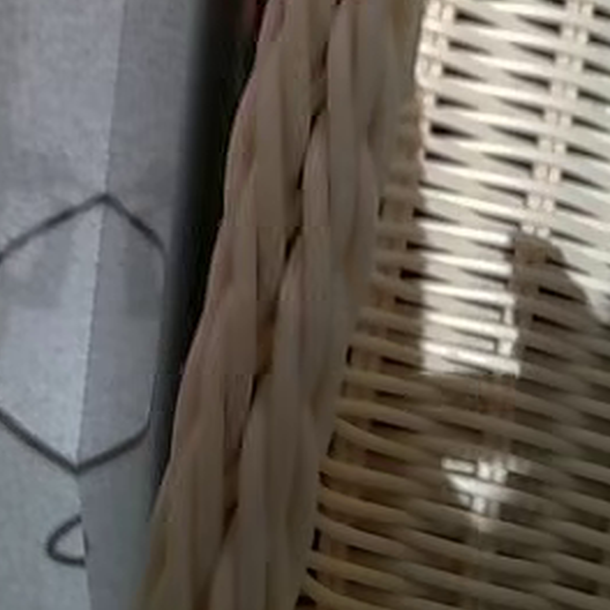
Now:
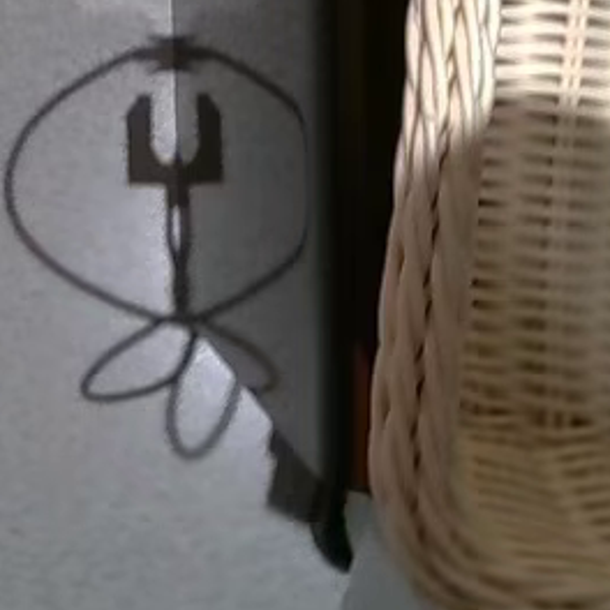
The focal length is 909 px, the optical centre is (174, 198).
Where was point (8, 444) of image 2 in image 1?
out of view
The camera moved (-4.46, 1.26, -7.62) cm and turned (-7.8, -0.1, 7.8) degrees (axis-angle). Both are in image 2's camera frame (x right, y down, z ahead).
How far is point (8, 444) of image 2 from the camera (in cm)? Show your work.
Match in image 1: out of view, so can't triangulate
Depth by eye: about 62.5 cm
